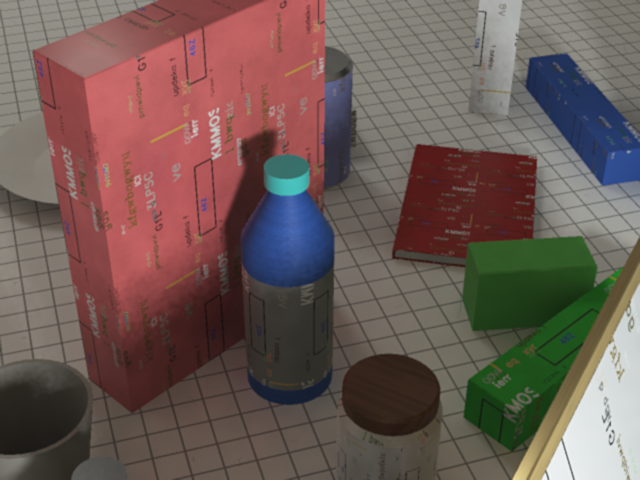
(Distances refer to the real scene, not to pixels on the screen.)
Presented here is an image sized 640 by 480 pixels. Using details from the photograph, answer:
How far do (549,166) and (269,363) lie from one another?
1.359 ft

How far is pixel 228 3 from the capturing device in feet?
2.322

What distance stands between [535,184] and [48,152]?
474 millimetres

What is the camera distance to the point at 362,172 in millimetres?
1050

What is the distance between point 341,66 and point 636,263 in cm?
43.4

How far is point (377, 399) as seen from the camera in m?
0.666

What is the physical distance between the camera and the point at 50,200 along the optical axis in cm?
97.7

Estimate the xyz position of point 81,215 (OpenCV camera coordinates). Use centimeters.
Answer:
(-15.6, -1.6, 70.7)

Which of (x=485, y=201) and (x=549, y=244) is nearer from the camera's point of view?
(x=549, y=244)

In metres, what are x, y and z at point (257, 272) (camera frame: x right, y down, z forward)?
(-0.042, 0.022, 0.735)

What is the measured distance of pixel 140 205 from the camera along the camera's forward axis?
706 mm

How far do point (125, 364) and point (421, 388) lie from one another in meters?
0.220

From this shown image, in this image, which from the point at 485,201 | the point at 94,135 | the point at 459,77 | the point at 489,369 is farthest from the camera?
the point at 459,77

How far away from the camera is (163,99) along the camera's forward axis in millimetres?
681

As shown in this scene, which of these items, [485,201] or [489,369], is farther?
[485,201]

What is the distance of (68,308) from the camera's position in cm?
88.8

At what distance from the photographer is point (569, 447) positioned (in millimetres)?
511
